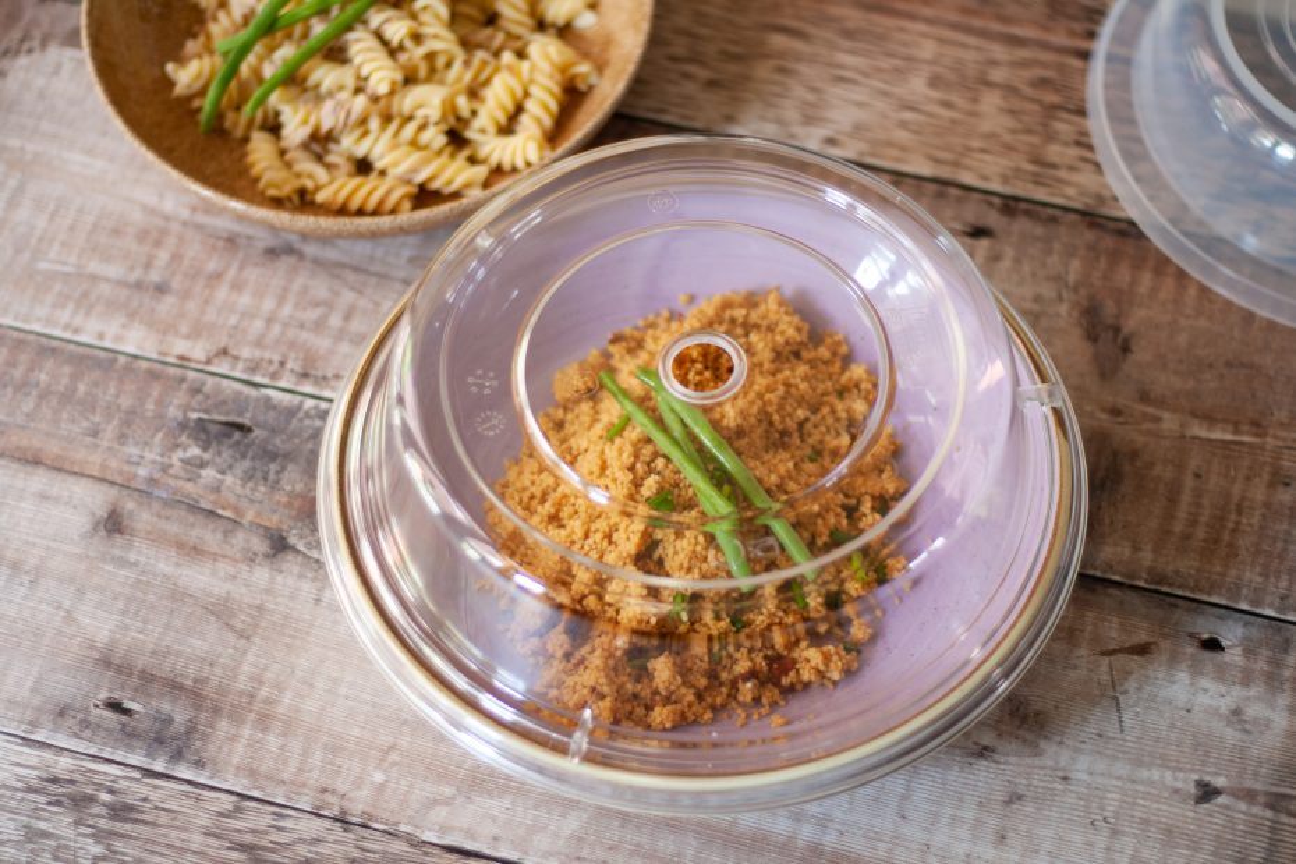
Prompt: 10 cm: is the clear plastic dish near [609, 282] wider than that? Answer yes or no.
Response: Yes.

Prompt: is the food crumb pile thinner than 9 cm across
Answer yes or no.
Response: No.

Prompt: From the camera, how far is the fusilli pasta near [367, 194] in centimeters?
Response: ~71.5 cm.

